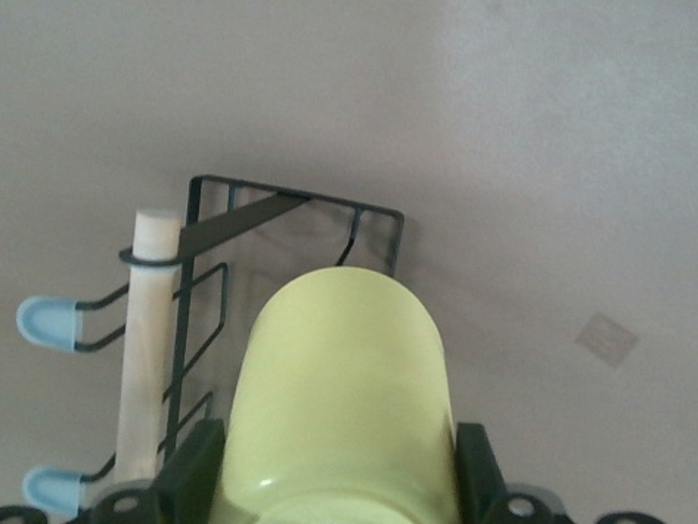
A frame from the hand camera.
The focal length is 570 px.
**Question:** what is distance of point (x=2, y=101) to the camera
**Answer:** 14.7 in

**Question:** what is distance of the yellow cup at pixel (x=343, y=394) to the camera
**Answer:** 5.2 in

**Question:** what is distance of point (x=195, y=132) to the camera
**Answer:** 13.9 in

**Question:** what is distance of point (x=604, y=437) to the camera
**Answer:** 13.6 in

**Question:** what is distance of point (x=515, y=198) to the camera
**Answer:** 12.7 in

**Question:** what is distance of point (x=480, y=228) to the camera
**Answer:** 13.0 in

